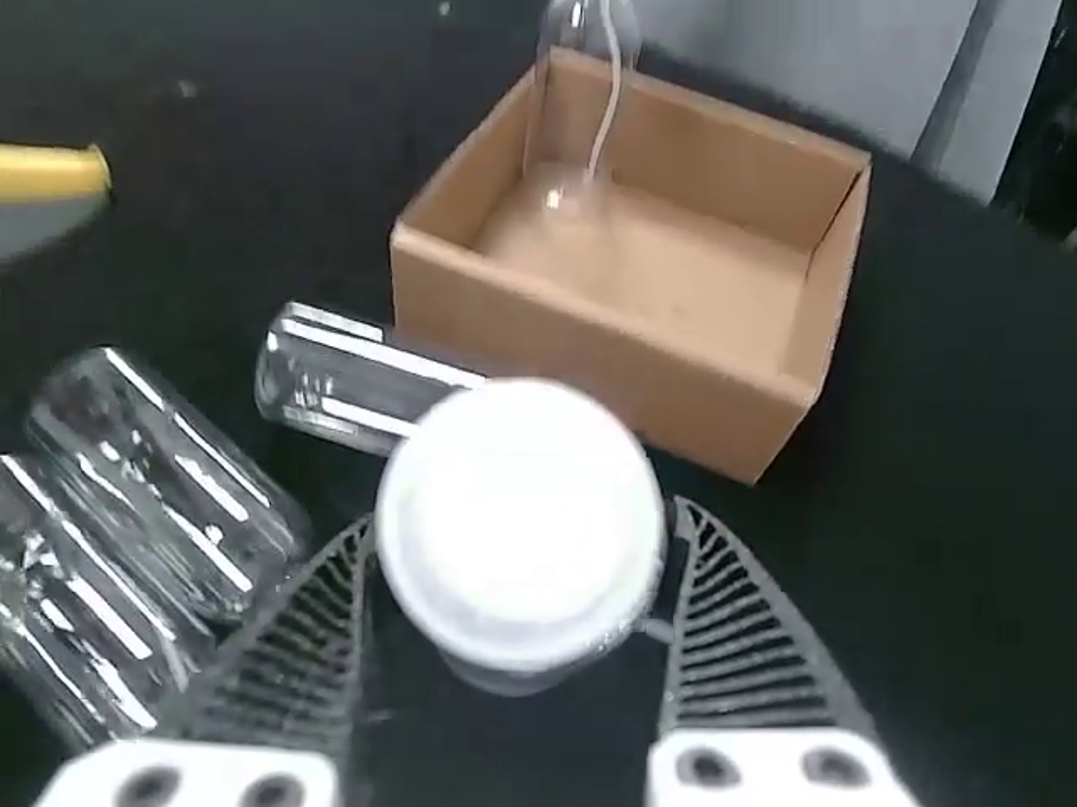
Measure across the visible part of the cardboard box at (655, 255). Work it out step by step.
True span ~ 16.1 cm
Edge pixels: (444, 166), (835, 331)
Span in the image = sqrt((835 - 444)**2 + (331 - 166)**2) = 424 px
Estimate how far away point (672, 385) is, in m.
0.269
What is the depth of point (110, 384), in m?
0.244
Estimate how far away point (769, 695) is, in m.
0.086
